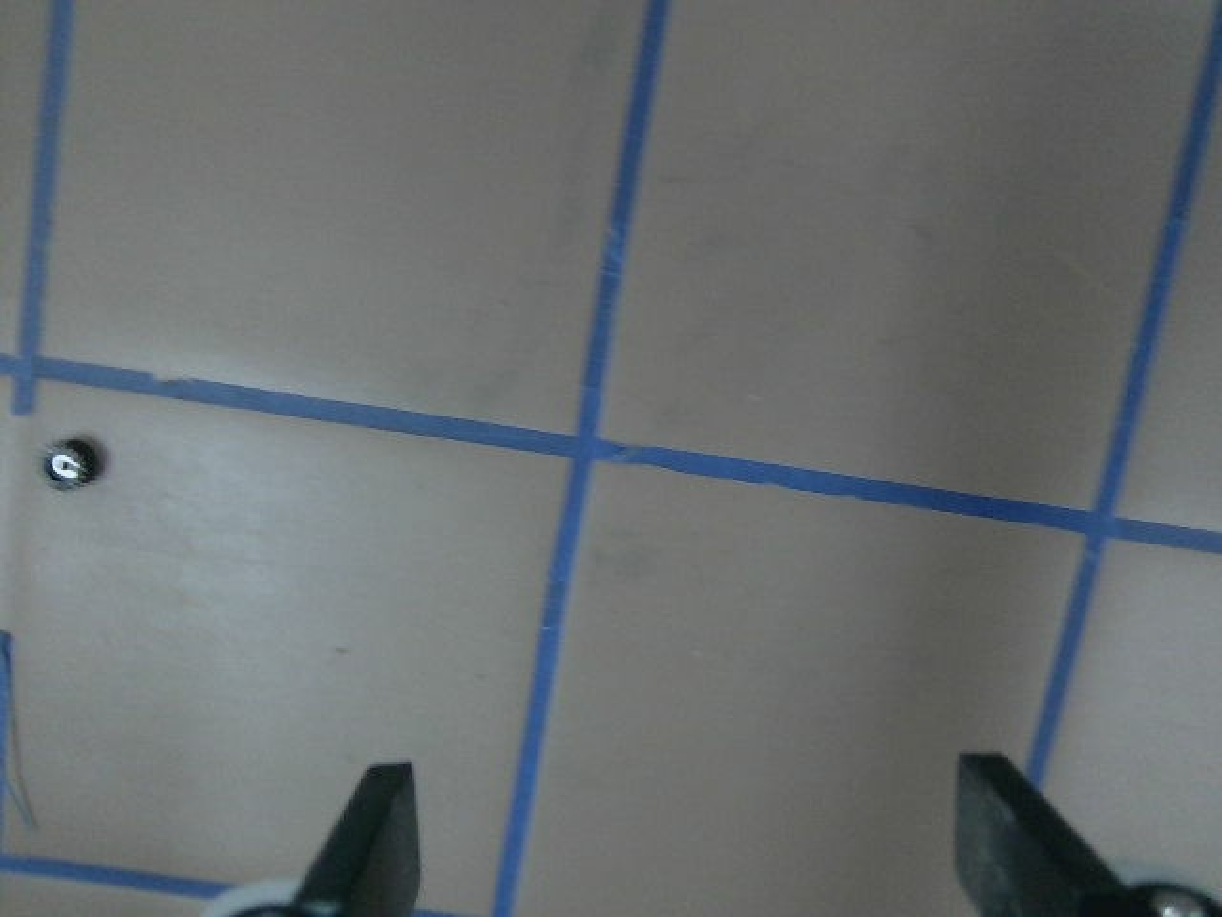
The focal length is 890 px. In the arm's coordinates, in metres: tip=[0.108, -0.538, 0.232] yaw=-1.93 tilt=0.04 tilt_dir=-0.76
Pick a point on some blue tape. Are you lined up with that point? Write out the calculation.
Blue tape: pixel (65, 29)
Spot straight below the gripper: (634, 547)
Error right in the image ≈ -0.234 m
Error up in the image ≈ 0.226 m
Image right, in the arm's axes = (cos(yaw), sin(yaw)) = (cos(-1.93), sin(-1.93)) = (-0.352, -0.936)
Image up, in the arm's axes = (-sin(yaw), cos(yaw)) = (0.936, -0.352)
Move = error right × image right + error up × image up = -0.234 × (-0.352, -0.936) + 0.226 × (0.936, -0.352) = (0.294, 0.139) m
New position = tip + move = (0.108, -0.538) + (0.294, 0.139) = (0.402, -0.399) m
Length of the move = √(0.294² + 0.139²) = 0.325 m
Lined up (within 0.02 m)? 0.325 ≥ 0.02, so no
